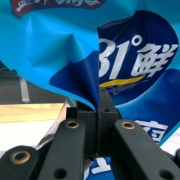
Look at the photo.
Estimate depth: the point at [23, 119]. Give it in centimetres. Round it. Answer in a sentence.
In this image, the depth of the point at [23, 119] is roughly 42 centimetres.
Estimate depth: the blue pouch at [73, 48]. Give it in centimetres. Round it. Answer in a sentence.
In this image, the depth of the blue pouch at [73, 48] is roughly 8 centimetres.
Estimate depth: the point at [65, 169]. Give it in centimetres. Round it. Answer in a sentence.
In this image, the depth of the point at [65, 169] is roughly 5 centimetres.
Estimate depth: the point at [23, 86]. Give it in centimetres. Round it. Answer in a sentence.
In this image, the depth of the point at [23, 86] is roughly 159 centimetres.
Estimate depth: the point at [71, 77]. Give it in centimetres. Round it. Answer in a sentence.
In this image, the depth of the point at [71, 77] is roughly 8 centimetres.
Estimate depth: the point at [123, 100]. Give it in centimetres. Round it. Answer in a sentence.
In this image, the depth of the point at [123, 100] is roughly 14 centimetres.
